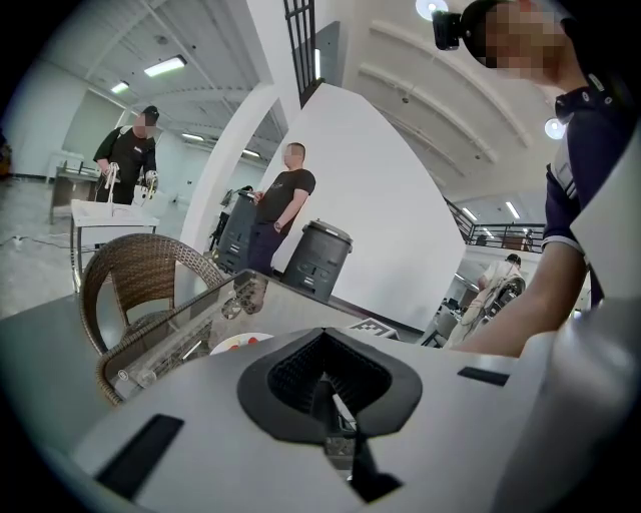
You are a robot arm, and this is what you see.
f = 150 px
Query: For this image, determine the depth of the spot at (385, 177). Use a full sentence.
Result: The spot at (385, 177) has a depth from the camera of 2.09 metres.
Query: Let me check the distance from the spot at (303, 212) to the spot at (342, 210). Use a full sentence.
Result: The Euclidean distance from the spot at (303, 212) to the spot at (342, 210) measures 0.55 metres.
Query: The spot at (303, 212) — depth? Use a full sentence.
Result: The z-distance from the camera to the spot at (303, 212) is 2.11 metres.
Query: what is distance of the spot at (189, 330) to the camera
Use a full sentence.
Result: Seen from the camera, the spot at (189, 330) lies at a depth of 0.23 metres.
Query: Is the spot at (379, 274) at less than 3 metres from the camera?
Result: Yes
Query: How far into the scene is the spot at (383, 194), counting from the camera? Use a full sentence.
Result: From the lens, the spot at (383, 194) is about 2.12 metres away.
Query: Tell me the distance from the camera to the spot at (403, 141). Use a full sentence.
Result: The range from the camera to the spot at (403, 141) is 2.01 metres.
